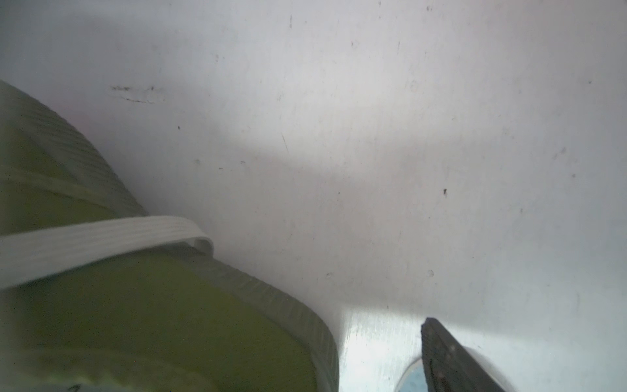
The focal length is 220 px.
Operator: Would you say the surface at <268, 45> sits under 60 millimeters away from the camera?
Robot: No.
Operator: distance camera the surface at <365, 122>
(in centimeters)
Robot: Somewhere near 12.0 centimeters.
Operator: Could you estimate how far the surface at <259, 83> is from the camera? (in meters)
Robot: It's roughly 0.127 meters from the lens.
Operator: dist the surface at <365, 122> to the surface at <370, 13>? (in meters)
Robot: Approximately 0.055 meters.
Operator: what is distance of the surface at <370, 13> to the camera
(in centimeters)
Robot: About 11.9 centimeters.
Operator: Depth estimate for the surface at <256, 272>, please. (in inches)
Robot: Estimated at 5.1 inches.
